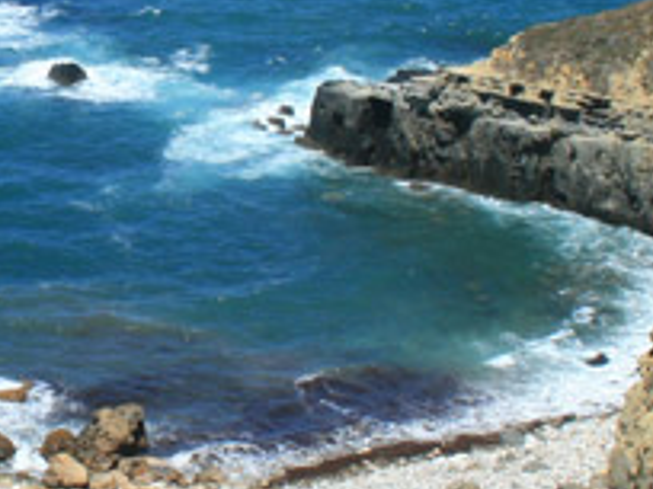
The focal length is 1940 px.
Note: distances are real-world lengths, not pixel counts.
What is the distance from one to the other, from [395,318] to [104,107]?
68.2ft

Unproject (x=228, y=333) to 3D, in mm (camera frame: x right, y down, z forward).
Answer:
(-3034, 2784, 60799)

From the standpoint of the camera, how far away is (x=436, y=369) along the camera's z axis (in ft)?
196

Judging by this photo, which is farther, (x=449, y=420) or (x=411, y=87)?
(x=411, y=87)

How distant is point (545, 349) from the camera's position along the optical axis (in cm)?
6128

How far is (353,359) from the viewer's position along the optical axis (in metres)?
60.0

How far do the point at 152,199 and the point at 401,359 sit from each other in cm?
1413

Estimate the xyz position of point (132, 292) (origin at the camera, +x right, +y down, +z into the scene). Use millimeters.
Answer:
(-6239, 1575, 63093)

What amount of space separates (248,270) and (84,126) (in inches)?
558

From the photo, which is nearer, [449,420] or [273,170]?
[449,420]

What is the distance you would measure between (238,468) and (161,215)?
703 inches

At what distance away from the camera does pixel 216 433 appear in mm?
54935

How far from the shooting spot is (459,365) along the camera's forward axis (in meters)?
60.1

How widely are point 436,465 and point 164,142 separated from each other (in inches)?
1026

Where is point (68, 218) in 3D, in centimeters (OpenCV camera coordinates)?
(-904, -89, 6842)

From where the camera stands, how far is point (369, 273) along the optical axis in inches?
2594

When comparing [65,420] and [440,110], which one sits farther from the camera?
[440,110]

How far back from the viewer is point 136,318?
61.2 meters

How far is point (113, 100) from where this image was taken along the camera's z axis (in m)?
79.4

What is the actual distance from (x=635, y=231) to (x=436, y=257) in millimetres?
6980

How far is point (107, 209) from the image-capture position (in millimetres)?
69488
